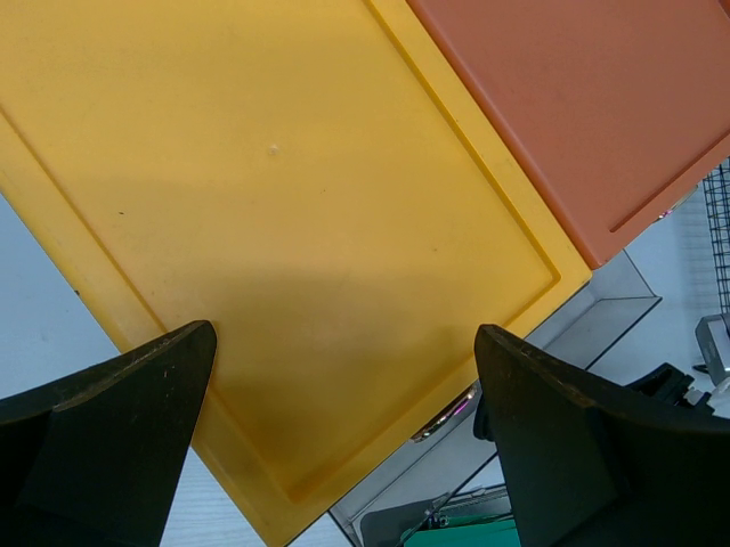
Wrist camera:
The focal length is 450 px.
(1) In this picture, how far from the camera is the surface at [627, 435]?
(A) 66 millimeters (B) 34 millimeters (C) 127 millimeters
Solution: A
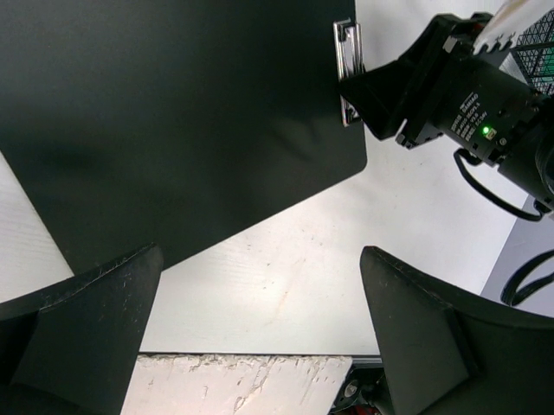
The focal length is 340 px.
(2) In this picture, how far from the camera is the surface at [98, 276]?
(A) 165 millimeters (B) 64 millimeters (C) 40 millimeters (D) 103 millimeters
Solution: D
